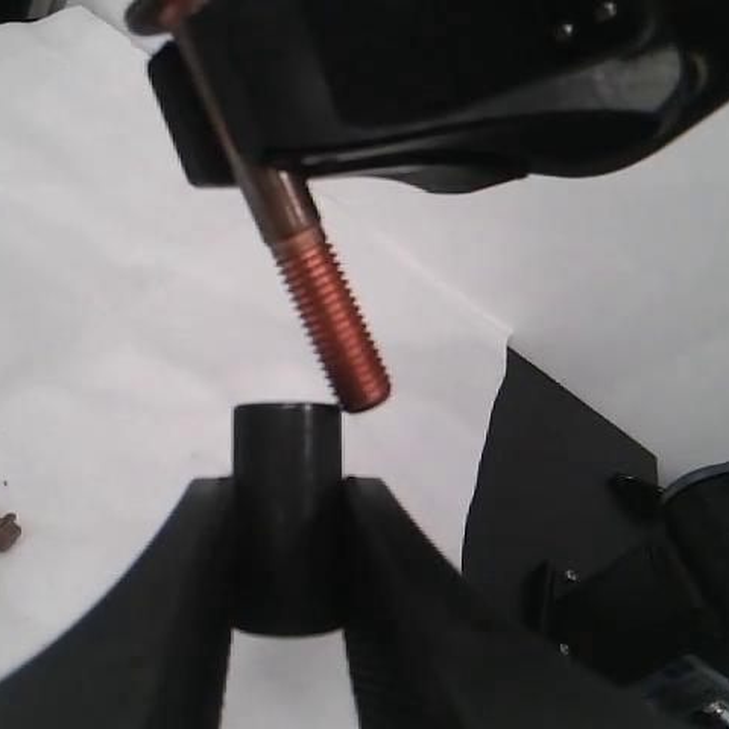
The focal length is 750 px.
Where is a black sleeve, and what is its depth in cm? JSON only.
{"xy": [284, 457], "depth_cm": 10.9}
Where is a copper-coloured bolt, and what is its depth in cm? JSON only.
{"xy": [322, 312], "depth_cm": 9.7}
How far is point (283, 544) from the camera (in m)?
0.106
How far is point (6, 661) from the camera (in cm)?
32.9
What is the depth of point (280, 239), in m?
0.098
